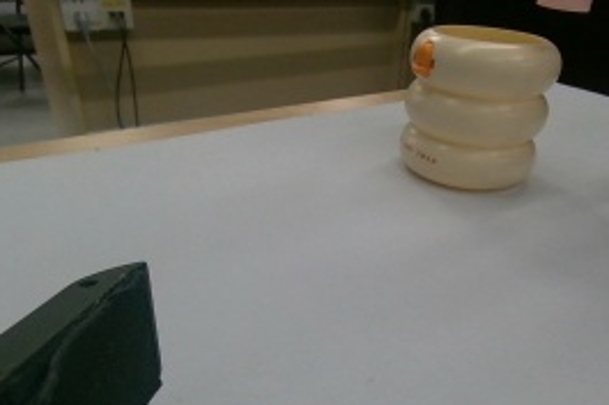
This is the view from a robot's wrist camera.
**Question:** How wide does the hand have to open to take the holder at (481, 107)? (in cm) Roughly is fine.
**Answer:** 10 centimetres.

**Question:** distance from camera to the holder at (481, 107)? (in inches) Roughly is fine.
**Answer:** 13 inches.

